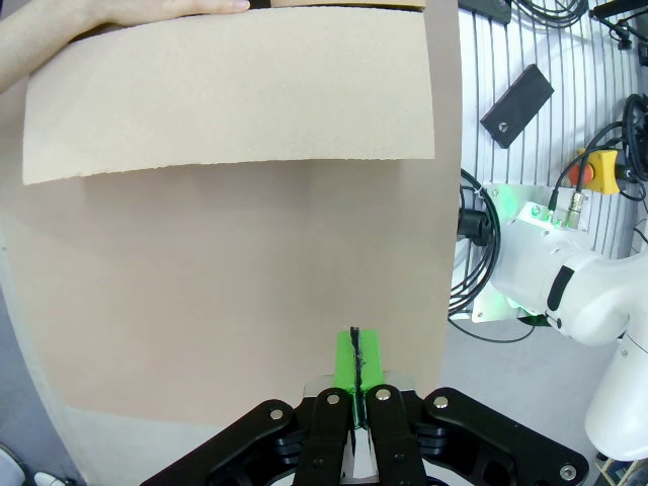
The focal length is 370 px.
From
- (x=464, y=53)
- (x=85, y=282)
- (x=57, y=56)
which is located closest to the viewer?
(x=57, y=56)

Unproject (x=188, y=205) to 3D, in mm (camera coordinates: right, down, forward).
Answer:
(-131, -47, 357)

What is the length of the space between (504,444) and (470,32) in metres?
0.620

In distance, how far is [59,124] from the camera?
0.203 meters

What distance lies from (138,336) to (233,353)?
116mm

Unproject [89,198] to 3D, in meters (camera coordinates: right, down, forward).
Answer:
(-0.238, -0.054, 0.332)

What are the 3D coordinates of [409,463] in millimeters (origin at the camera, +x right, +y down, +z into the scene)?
(22, 51, 77)

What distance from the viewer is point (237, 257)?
1.262ft

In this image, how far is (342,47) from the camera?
21.9cm

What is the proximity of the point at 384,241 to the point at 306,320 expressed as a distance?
12.8cm

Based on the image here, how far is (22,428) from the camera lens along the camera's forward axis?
3.981 ft

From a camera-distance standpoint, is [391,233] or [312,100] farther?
[391,233]

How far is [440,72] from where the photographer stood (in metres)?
0.365

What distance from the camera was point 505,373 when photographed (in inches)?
49.35

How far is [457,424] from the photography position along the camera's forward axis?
0.091 m

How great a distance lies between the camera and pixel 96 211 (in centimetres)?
33.8

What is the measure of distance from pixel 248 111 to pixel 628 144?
2.446 feet

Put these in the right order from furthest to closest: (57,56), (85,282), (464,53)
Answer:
(464,53) → (85,282) → (57,56)

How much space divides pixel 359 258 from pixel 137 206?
249 millimetres

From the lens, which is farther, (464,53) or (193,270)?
(464,53)

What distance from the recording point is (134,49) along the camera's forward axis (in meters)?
0.201

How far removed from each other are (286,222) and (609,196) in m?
0.667

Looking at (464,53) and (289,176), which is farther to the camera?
(464,53)
